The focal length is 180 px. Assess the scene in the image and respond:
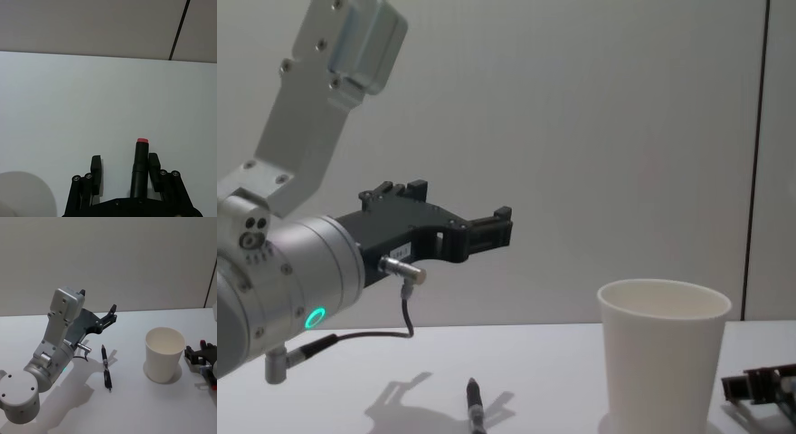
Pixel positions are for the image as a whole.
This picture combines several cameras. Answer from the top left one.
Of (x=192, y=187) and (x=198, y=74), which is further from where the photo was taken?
(x=198, y=74)

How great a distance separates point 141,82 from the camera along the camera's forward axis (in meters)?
0.301

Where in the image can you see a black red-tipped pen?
(140,165)

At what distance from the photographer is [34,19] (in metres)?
0.297

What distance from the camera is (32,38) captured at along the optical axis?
1.056 feet

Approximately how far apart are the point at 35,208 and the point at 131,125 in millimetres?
153

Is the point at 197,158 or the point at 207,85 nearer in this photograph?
the point at 197,158

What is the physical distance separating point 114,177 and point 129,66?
19.5cm

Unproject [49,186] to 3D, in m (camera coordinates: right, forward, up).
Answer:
(-0.069, 0.215, -0.092)

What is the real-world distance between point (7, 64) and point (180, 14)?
297 millimetres

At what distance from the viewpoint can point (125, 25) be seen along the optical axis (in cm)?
29.5

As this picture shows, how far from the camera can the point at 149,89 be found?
0.292m

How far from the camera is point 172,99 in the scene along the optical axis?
28.1 cm

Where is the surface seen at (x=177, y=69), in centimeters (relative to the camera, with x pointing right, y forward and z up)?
(12.8, 31.9, 7.3)

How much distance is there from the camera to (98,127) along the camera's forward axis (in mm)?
255

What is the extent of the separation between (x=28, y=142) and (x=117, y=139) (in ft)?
0.390

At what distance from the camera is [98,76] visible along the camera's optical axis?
1.014 ft
